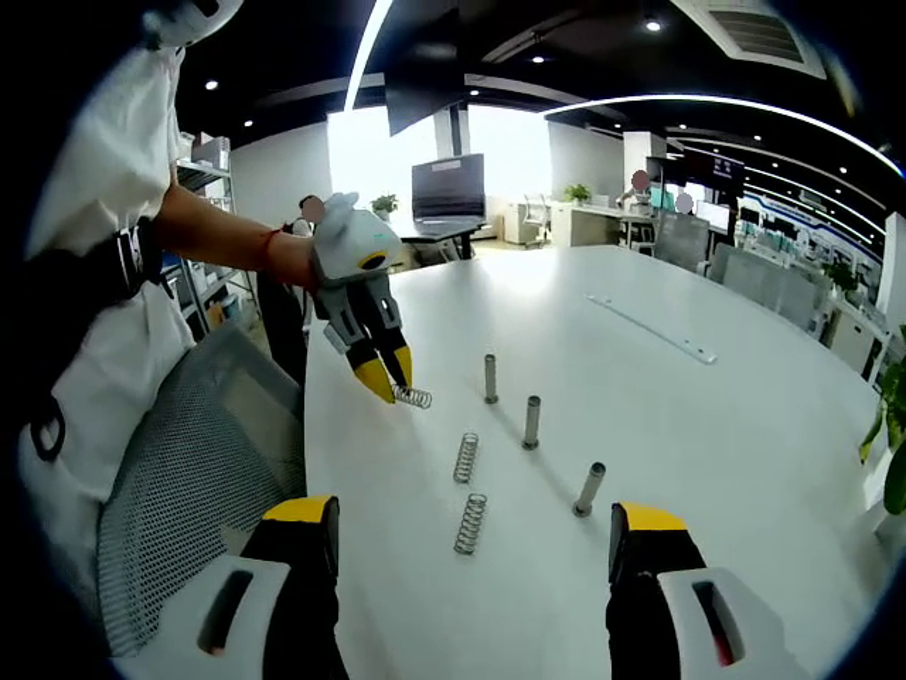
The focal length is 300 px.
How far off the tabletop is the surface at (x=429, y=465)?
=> approx. 0.0 centimetres
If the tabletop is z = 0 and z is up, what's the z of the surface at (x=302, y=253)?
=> approx. 19.4 centimetres
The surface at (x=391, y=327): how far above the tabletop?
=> approx. 10.2 centimetres
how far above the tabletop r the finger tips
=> approx. 11.1 centimetres
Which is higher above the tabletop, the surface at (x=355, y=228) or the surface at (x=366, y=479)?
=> the surface at (x=355, y=228)
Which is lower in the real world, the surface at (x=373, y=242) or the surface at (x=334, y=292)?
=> the surface at (x=334, y=292)
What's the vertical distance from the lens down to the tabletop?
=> approx. 23.2 centimetres
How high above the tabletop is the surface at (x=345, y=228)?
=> approx. 21.1 centimetres
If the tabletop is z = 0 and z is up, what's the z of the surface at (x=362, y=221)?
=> approx. 21.3 centimetres
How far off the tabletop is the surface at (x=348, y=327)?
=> approx. 11.9 centimetres
